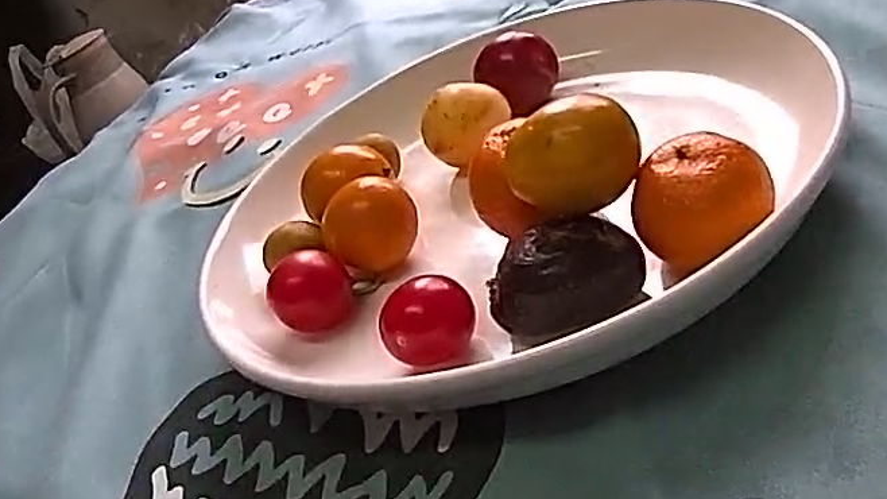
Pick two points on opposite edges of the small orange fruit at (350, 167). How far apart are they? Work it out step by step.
Actual size ≈ 3.8 cm
Edges: (301, 198), (379, 150)
Apparent size = sqrt((379 - 301)^2 + (198 - 150)^2) = 92 px
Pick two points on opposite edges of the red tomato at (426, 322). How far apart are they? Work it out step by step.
Actual size ≈ 3.0 cm
Edges: (379, 322), (475, 322)
Apparent size = 475 - 379 = 96 px
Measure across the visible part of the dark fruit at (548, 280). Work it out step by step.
Actual size ≈ 4.8 cm
Edges: (489, 300), (642, 249)
Apparent size = sqrt((642 - 489)^2 + (300 - 249)^2) = 161 px
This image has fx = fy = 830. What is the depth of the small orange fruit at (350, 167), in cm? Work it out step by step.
Distance = focal length * actual size / apparent size = 830 * 3.8 / 92 = 34.3 cm
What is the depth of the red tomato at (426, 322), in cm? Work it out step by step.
Distance = focal length * actual size / apparent size = 830 * 3.0 / 96 = 25.9 cm
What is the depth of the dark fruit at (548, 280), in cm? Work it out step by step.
Distance = focal length * actual size / apparent size = 830 * 4.8 / 161 = 24.7 cm
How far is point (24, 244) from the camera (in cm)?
47.6
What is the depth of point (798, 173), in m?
0.253
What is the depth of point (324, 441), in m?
0.265
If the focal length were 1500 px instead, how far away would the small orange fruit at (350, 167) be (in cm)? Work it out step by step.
Distance = focal length * actual size / apparent size = 1500 * 3.8 / 92 = 62.0 cm
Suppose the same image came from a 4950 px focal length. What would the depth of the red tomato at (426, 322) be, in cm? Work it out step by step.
Distance = focal length * actual size / apparent size = 4950 * 3.0 / 96 = 154.7 cm
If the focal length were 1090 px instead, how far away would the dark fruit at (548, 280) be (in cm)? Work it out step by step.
Distance = focal length * actual size / apparent size = 1090 * 4.8 / 161 = 32.5 cm
